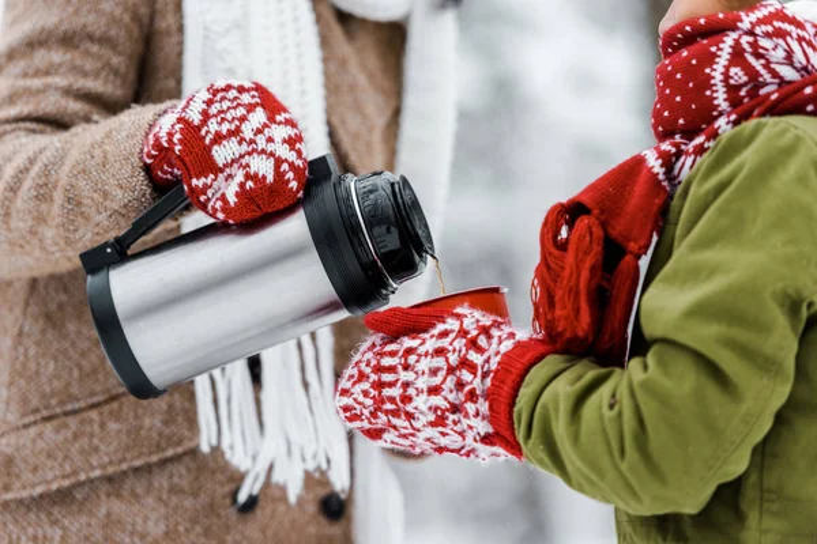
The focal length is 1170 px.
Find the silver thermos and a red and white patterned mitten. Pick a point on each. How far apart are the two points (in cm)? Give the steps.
Silver thermos: at (252, 278), depth: about 99.2 cm
Red and white patterned mitten: at (439, 381), depth: about 88.4 cm
Gap in the image plane: about 17.4 cm
Depth gap = 99.2 - 88.4 = 10.8 cm
Total distance = sqrt(gap in the image plane^2 + depth gap^2) = sqrt(17.4^2 + 10.8^2) = 20.5 cm
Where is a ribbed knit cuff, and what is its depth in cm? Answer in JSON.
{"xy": [511, 389], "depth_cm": 84.3}
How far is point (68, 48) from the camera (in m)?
1.183
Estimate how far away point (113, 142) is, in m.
1.076
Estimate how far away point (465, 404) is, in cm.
87.0
